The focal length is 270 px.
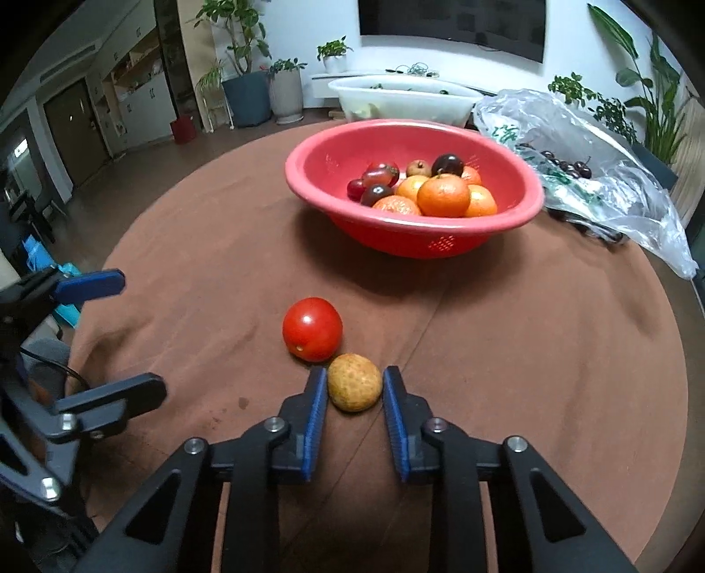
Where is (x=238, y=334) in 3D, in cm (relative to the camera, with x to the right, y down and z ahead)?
(-7.1, 1.8, 15.8)

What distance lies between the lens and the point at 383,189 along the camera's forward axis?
7.73 inches

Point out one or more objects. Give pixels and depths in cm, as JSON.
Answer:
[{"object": "tomato", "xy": [313, 329], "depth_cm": 12.8}, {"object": "small tan fruit", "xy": [355, 382], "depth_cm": 11.5}, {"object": "brown table", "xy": [551, 353], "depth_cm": 13.3}, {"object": "red bowl", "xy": [317, 176], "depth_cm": 19.7}]

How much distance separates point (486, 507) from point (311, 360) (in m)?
0.117

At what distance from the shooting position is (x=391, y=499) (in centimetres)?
9.9

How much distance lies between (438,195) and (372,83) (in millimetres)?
388

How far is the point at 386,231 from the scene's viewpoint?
0.145 m

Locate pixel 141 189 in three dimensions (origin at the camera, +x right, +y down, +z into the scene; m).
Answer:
(-1.678, -0.920, 1.502)

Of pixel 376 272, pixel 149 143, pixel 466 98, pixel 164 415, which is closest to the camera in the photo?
pixel 164 415

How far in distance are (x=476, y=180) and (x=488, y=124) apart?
11.7 cm

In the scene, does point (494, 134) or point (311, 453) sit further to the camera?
point (494, 134)

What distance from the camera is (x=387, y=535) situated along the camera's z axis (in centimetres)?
8.8

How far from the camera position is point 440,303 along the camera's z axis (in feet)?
0.531

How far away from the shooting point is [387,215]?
128 millimetres

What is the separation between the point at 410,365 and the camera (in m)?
0.139

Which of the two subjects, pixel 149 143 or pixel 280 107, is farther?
pixel 149 143

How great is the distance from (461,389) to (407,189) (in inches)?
5.63

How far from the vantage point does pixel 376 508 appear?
96mm
